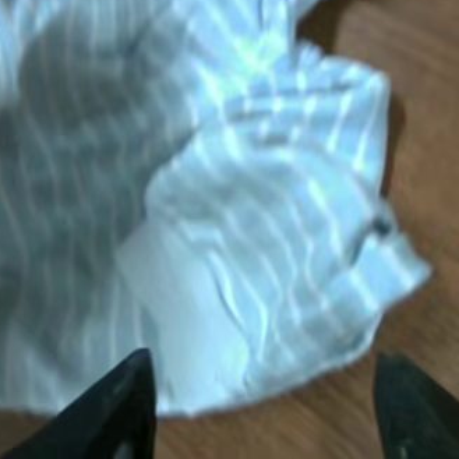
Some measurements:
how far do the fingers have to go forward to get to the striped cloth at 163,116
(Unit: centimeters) 10.1cm.
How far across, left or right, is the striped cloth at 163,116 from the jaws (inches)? 1.7in to the left to line up with the striped cloth at 163,116.
